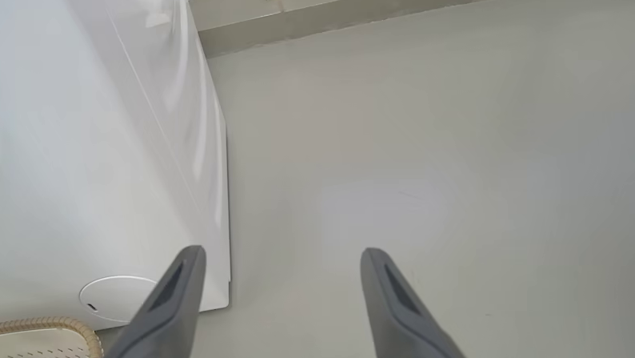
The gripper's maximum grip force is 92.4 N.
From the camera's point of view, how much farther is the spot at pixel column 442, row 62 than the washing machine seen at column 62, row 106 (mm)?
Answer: 579 millimeters
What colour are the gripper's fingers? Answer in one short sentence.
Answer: The gripper's fingers are grey.
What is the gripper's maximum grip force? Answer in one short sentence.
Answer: The gripper's maximum grip force is 92.4 N.
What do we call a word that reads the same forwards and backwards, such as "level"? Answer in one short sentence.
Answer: Such a word is called a palindrome.
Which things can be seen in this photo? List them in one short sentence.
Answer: A white appliance, part of a woven basket, a pale floor and two gripper fingers are in view.
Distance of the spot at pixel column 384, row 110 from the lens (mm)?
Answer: 734 millimeters
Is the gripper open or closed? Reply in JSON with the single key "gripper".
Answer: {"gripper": "open"}
